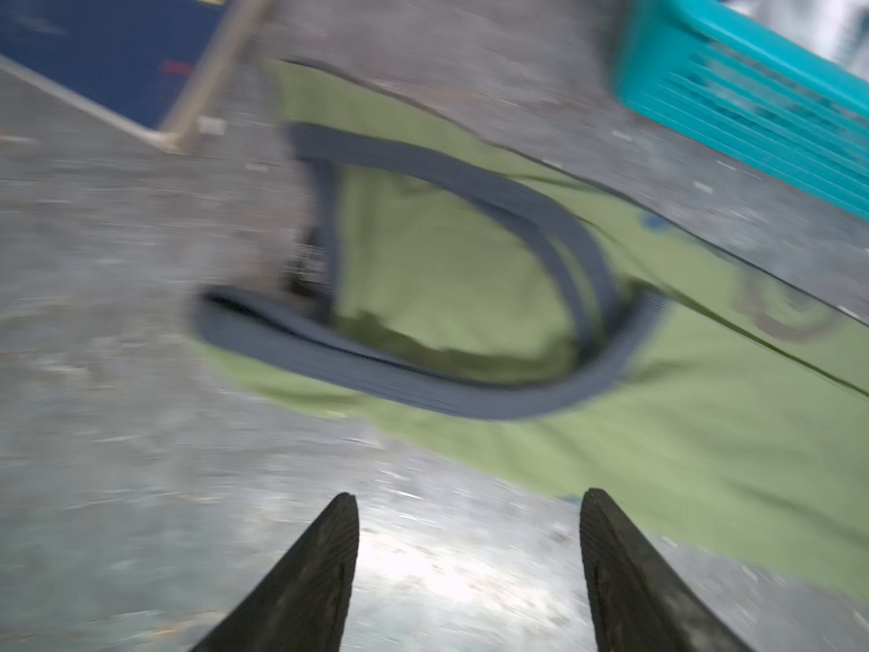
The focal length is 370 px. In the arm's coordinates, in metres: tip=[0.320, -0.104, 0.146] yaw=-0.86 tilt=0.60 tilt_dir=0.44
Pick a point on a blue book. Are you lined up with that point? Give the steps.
Blue book: pixel (90, 51)
Where the gripper would land if lowered vertically: (430, 426)
Offset right in the image ≈ -0.189 m
Offset up in the image ≈ 0.198 m
Image right, in the arm's axes = (cos(yaw), sin(yaw)) = (cos(-0.86), sin(-0.86)) = (0.652, -0.758)
Image up, in the arm's axes = (-sin(yaw), cos(yaw)) = (0.758, 0.652)
Move = offset right × image right + offset up × image up = -0.189 × (0.652, -0.758) + 0.198 × (0.758, 0.652) = (0.027, 0.272) m
New position = tip + move = (0.320, -0.104) + (0.027, 0.272) = (0.347, 0.168) m
Distance to move = √(0.027² + 0.272²) = 0.273 m
Lined up (within 0.02 m)? 0.273 ≥ 0.02, so no
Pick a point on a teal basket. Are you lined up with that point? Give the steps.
Teal basket: pixel (795, 118)
Where the gripper would land if lowered vertically: (430, 426)
Offset right in the image ≈ 0.192 m
Offset up in the image ≈ 0.160 m
Image right, in the arm's axes = (cos(yaw), sin(yaw)) = (cos(-0.86), sin(-0.86)) = (0.652, -0.758)
Image up, in the arm's axes = (-sin(yaw), cos(yaw)) = (0.758, 0.652)
Move = offset right × image right + offset up × image up = 0.192 × (0.652, -0.758) + 0.160 × (0.758, 0.652) = (0.246, -0.041) m
New position = tip + move = (0.320, -0.104) + (0.246, -0.041) = (0.566, -0.145) m
Distance to move = √(0.246² + (-0.041)²) = 0.249 m
Lined up (within 0.02 m)? 0.249 ≥ 0.02, so no
